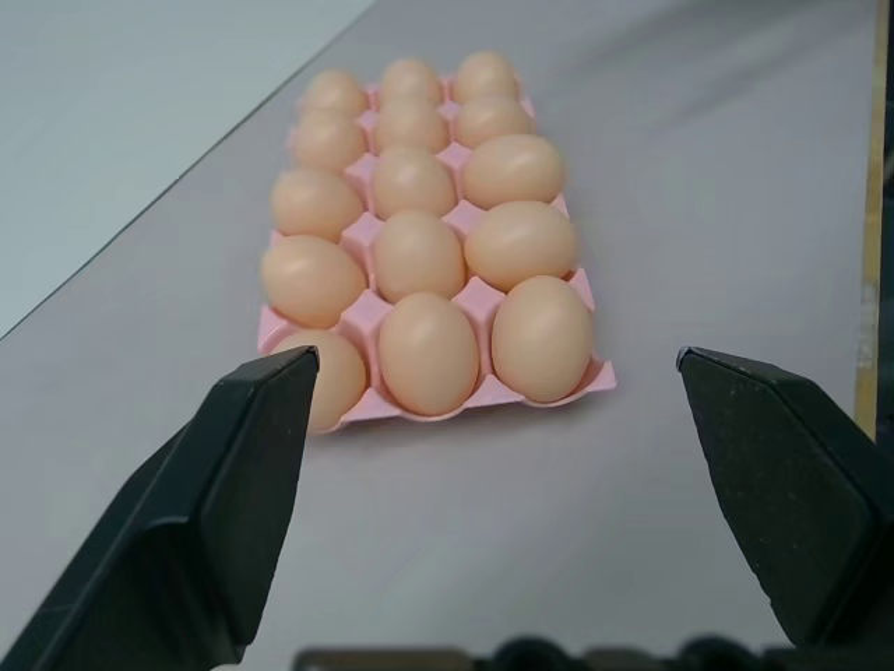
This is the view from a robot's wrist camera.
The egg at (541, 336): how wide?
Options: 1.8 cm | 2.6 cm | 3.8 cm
3.8 cm
